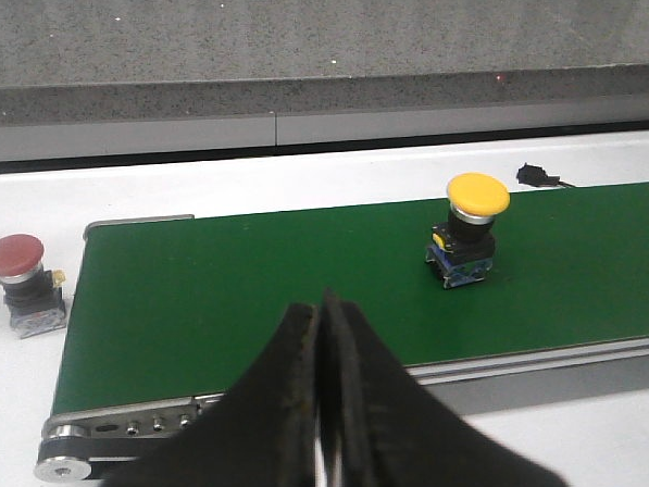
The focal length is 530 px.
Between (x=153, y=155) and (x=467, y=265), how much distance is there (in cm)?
36.9

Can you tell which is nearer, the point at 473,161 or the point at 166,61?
the point at 166,61

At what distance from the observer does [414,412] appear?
75 mm

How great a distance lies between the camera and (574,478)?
13.92 inches

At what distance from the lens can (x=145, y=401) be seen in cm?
30.3

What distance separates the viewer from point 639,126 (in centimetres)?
66.8

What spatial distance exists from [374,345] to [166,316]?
10.66 inches

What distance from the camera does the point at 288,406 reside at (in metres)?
0.076

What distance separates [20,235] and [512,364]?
34.6cm

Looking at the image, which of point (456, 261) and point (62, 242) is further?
point (62, 242)

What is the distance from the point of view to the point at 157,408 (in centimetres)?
30.1

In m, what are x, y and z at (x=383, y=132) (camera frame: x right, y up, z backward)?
(0.067, 0.127, -0.603)

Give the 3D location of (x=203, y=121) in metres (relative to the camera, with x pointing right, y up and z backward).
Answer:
(-0.126, 0.128, -0.550)

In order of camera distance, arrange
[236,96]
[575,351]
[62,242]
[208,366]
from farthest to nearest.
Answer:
[236,96] > [62,242] > [575,351] > [208,366]

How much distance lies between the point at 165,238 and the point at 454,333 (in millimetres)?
215

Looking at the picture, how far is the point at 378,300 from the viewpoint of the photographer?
1.189 feet

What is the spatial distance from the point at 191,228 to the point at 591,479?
319 mm

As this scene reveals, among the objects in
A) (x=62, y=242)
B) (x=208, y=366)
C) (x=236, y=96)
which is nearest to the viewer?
(x=208, y=366)

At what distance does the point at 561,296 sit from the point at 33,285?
36.7 centimetres

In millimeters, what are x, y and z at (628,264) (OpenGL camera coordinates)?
(222, -15, -396)

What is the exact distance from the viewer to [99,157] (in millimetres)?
560

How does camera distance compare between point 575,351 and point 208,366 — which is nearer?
point 208,366

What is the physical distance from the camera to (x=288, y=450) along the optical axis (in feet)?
0.211
